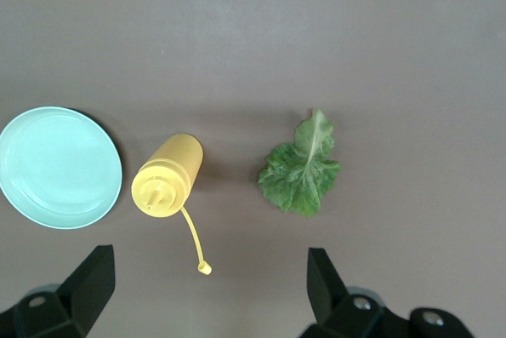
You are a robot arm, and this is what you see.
From the camera's perspective, should a hand pushing the green lettuce leaf sideways toward the gripper start on its right or left side? -> right
Which side of the green lettuce leaf needs a block so the yellow mustard bottle at pixel (167, 176) can't slide sideways into it, left or right, from the camera's view? -> left
